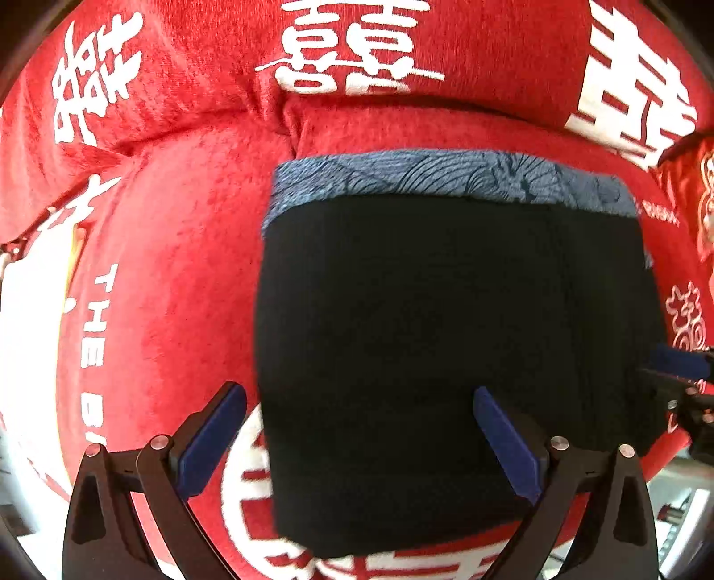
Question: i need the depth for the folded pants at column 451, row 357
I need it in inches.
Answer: 3.9 in

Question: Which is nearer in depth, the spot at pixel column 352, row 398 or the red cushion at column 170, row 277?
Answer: the spot at pixel column 352, row 398

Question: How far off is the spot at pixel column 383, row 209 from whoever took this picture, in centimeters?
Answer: 10.8 cm

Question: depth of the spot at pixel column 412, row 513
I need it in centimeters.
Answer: 8.8 cm

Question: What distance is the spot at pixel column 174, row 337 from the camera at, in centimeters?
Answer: 17.7 cm

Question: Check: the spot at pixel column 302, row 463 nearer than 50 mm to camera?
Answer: no

